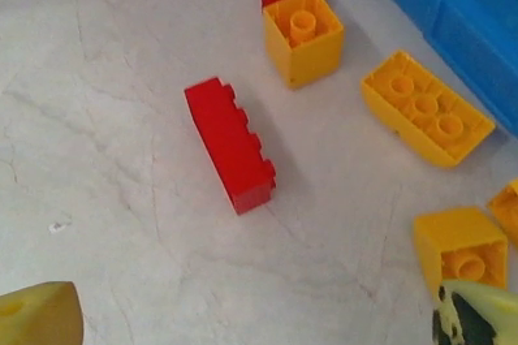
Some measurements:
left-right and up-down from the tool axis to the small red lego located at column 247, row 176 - 3 mm left and 59 mm down
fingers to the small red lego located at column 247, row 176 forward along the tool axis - 135 mm
